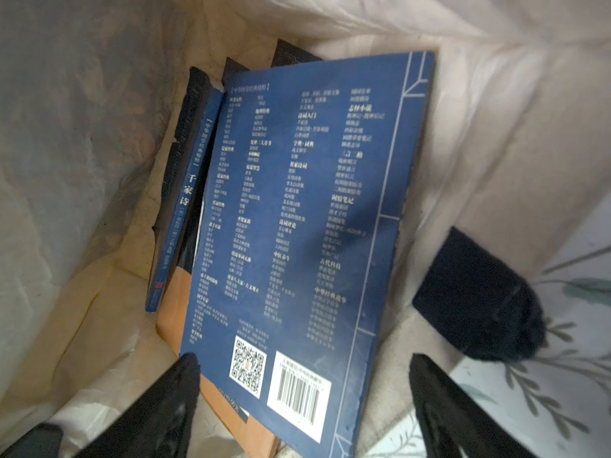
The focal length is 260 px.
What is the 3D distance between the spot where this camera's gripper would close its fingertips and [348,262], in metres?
0.047

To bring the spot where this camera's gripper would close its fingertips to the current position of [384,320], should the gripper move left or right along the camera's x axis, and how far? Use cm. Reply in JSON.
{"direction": "right", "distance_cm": 3.8}

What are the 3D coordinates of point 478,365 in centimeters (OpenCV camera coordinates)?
(7.4, 5.4, 11.1)

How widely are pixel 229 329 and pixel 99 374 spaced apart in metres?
0.118

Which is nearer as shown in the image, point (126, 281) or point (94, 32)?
point (94, 32)

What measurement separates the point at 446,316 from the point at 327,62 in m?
0.123

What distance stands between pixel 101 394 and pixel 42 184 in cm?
14.0

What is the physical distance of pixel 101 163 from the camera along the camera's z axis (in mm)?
160

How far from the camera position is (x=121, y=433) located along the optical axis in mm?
62

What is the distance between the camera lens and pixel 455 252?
0.096 metres

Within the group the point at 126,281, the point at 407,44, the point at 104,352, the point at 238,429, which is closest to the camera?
the point at 407,44

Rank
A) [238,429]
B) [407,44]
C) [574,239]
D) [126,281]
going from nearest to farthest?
1. [574,239]
2. [407,44]
3. [238,429]
4. [126,281]

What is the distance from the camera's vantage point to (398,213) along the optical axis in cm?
11.0

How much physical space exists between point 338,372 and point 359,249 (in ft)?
0.184

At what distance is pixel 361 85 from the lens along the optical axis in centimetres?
12.0

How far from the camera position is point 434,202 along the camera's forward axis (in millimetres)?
106

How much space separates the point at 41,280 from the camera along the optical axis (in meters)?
0.131

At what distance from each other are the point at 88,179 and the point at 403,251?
0.590 ft

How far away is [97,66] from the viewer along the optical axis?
5.65 inches

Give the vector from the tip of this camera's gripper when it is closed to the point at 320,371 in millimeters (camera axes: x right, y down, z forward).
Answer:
(7, 17, 32)

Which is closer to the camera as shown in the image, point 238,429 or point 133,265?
point 238,429

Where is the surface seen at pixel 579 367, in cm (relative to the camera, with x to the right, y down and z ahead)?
(9.5, 4.5, 9.0)

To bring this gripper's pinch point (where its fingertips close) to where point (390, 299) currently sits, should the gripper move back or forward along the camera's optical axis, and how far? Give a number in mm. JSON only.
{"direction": "forward", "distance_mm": 28}

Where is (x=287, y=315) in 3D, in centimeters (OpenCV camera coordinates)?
(-1.0, 4.3, 13.9)

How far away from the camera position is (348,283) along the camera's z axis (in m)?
0.121

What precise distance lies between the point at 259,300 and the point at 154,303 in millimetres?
131

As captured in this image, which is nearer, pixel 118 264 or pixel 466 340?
pixel 466 340
